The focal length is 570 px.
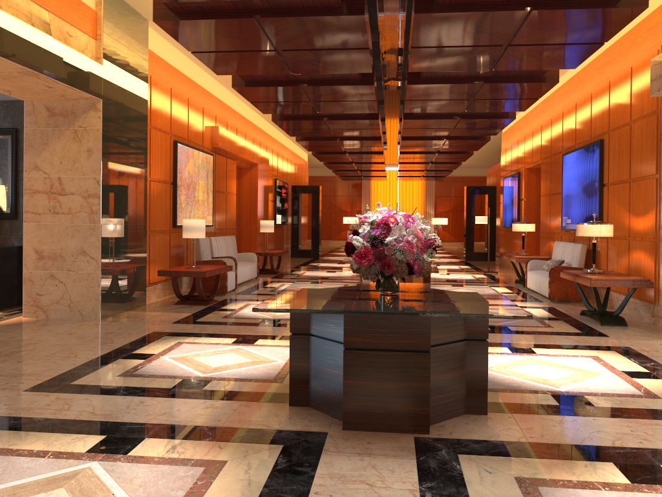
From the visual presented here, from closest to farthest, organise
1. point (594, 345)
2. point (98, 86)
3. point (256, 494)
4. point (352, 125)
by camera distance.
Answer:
point (256, 494), point (594, 345), point (98, 86), point (352, 125)

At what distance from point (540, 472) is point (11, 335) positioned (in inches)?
218

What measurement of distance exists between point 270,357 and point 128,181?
152 inches

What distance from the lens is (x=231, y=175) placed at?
12983 millimetres

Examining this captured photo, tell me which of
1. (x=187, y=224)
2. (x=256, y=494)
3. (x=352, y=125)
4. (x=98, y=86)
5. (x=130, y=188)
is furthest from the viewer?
(x=352, y=125)

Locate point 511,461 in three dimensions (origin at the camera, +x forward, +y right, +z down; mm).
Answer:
(3027, 951, 1243)

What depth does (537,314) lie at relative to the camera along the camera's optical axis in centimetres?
797

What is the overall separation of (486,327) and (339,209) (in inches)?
1084

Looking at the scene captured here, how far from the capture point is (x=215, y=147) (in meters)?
11.7

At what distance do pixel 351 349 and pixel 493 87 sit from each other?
6.27 metres

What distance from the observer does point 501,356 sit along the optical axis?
17.7 feet

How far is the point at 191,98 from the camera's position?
34.3ft

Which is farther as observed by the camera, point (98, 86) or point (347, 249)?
point (98, 86)

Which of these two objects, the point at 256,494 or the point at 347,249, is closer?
the point at 256,494

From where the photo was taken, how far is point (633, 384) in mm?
4517

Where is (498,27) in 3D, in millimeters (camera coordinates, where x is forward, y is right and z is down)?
(5928, 1736, -2048)

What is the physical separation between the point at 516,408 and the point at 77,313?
18.1 ft

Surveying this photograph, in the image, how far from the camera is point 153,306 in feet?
27.3

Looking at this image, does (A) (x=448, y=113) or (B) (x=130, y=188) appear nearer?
(B) (x=130, y=188)

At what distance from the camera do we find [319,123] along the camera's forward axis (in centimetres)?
1189

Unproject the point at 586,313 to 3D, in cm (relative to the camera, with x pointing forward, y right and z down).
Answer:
(758, 337, 116)

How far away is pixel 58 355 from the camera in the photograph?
5.26 metres

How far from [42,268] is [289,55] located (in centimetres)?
408
